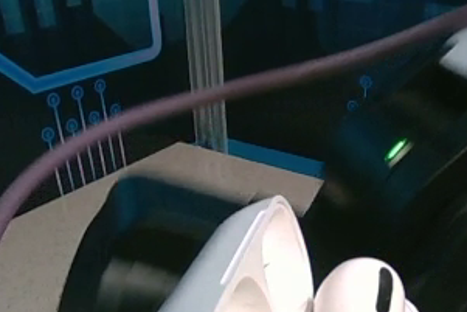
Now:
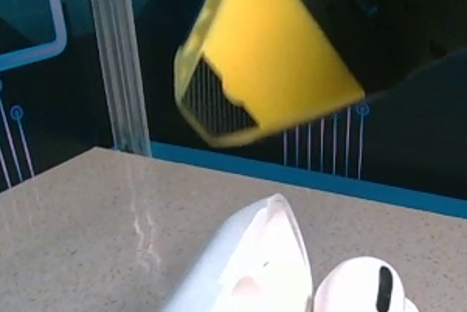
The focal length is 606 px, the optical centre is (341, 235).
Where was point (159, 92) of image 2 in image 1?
[237, 95]
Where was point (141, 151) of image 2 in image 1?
[219, 148]
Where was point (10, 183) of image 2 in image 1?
[105, 172]
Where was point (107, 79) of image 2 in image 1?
[194, 81]
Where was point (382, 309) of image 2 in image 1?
moved
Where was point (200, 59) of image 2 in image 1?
moved
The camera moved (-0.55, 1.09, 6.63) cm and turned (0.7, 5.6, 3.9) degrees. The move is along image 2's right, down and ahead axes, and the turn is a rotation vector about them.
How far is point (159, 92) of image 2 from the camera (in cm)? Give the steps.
Match in image 1: (237, 95)
Lens distortion: small
Corrected for the turn = (237, 95) rotated by (-0.7, -5.6, -3.9) degrees = (166, 109)
Disparity in y = 109 - 92 = 17 px
Pixels from centre = 109 - 235 = -126 px
Depth = (focal length · move down - pixels from centre · move ahead) / disparity = (606 · 1.09 - (-126) · 6.63) / 17 = (660.54 - (-835.38)) / 17 = 1495.92 / 17 = 88.0 cm
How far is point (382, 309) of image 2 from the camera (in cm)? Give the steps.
Match in image 1: it moved, so can't triangulate
Estimated depth ≈ 9.2 cm
